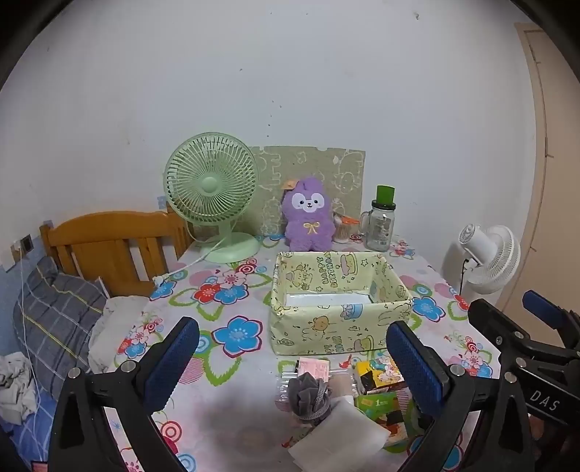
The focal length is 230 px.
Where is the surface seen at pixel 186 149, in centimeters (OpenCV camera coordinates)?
(-21.4, -18.4, 41.2)

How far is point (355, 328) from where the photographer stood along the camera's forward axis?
26.8 centimetres

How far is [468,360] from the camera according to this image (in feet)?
0.783

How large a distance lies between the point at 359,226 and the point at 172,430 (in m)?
0.666

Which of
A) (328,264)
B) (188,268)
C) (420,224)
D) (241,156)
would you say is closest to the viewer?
(328,264)

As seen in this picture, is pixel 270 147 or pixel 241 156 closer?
pixel 241 156

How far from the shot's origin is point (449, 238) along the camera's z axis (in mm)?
765

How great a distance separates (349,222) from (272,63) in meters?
0.535

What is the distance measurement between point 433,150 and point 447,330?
0.621 m

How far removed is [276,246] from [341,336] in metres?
0.405

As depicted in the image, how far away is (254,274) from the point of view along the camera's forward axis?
51.0 centimetres

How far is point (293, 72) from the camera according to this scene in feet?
1.779

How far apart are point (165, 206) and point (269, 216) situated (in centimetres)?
35.4

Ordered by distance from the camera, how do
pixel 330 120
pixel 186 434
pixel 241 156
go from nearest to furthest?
pixel 186 434
pixel 241 156
pixel 330 120

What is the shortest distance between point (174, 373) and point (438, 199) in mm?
899

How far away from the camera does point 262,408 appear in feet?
0.702

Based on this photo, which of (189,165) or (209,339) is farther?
(189,165)

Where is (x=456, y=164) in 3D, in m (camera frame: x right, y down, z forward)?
(0.632, -0.290, 0.654)

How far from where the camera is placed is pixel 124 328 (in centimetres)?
41.0

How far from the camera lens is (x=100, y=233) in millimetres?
647

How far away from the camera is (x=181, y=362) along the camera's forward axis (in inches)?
2.95

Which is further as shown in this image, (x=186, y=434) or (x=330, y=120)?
(x=330, y=120)

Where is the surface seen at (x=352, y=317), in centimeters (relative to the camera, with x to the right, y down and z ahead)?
(7.8, 10.1, 26.0)
